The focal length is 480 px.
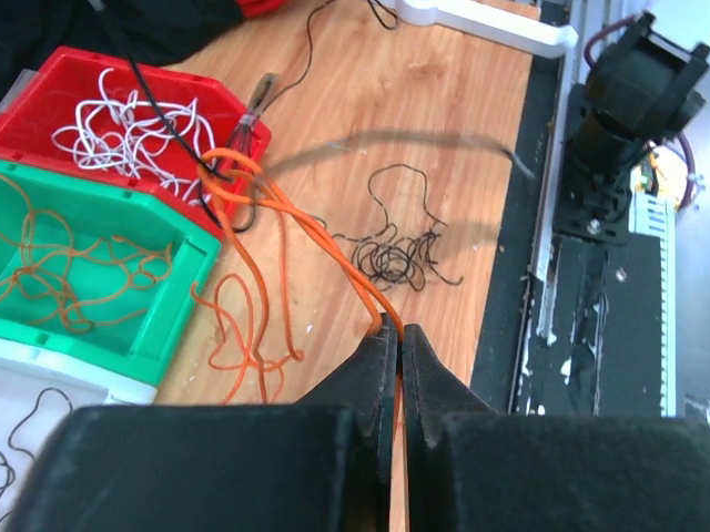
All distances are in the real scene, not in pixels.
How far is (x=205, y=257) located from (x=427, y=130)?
10.03 inches

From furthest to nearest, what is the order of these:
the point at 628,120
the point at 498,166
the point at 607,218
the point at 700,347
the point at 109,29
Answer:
the point at 109,29, the point at 498,166, the point at 607,218, the point at 700,347, the point at 628,120

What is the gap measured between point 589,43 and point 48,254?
53.6cm

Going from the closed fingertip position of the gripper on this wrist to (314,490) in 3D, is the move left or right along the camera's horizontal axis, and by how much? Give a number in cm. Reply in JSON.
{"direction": "left", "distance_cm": 1.7}

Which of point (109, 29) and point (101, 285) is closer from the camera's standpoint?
point (101, 285)

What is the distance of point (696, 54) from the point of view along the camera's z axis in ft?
1.04

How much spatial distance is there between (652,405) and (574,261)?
13.7 cm

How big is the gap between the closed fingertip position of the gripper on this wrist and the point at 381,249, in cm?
28.2

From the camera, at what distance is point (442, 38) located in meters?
0.55

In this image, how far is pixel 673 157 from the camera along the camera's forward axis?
471 mm

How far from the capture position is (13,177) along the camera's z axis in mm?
373

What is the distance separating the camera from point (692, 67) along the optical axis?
0.32 m

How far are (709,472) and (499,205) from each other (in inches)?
17.39

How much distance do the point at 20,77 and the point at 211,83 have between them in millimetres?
169

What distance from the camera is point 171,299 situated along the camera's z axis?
14.31 inches

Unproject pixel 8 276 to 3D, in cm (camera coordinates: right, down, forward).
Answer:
(-27.4, 0.8, 40.6)

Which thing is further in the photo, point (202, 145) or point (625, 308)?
point (202, 145)

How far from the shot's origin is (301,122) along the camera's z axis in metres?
0.49

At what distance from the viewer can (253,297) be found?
409 mm

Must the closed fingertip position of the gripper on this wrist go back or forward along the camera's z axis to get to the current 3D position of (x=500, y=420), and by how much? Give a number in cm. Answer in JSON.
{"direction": "back", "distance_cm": 11.5}

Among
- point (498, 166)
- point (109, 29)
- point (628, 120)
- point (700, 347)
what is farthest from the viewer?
point (109, 29)

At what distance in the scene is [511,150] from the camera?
47.9 centimetres

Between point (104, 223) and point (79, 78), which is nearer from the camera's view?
point (104, 223)

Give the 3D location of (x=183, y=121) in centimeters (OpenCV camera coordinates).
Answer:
(-15.1, -12.9, 44.3)

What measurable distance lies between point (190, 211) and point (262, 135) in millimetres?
105

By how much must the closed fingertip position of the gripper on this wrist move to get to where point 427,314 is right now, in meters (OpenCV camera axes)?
(0.048, 0.021, 0.253)

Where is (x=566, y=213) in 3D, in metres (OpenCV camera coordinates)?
(0.201, -0.050, 0.437)
